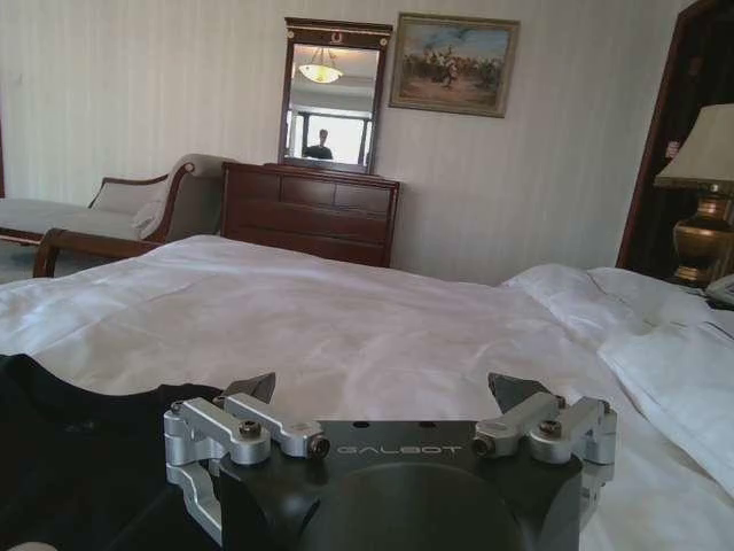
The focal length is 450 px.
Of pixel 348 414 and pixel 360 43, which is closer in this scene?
pixel 348 414

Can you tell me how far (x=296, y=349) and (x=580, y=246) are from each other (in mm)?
2976

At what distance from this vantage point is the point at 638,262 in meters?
2.984

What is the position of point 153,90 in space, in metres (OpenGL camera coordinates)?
(-1.561, 1.418, -3.357)

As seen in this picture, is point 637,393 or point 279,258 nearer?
point 637,393

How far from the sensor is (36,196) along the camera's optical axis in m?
3.663

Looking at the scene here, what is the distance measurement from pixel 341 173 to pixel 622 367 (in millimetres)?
2336

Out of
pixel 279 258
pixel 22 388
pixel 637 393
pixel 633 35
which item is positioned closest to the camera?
pixel 22 388

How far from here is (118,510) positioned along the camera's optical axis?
0.328 m

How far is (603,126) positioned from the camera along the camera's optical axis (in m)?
2.964

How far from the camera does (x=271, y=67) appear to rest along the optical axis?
10.511 ft

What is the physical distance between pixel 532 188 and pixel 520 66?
816mm

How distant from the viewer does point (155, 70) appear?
3.325 m

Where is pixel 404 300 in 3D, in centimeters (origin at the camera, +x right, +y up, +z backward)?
(9.9, -4.9, -101.8)

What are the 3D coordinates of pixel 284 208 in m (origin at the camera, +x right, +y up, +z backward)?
(-0.488, 0.453, -2.907)

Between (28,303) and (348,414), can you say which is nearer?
(348,414)

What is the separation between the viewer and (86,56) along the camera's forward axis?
337.1 centimetres

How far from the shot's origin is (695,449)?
1.606 ft

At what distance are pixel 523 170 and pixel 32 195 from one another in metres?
3.869

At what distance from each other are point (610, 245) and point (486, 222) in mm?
863

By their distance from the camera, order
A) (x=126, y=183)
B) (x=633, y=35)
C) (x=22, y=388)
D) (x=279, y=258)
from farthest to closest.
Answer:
(x=126, y=183) → (x=633, y=35) → (x=279, y=258) → (x=22, y=388)

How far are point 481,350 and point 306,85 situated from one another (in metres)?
2.904

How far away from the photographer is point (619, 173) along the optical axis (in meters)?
3.005
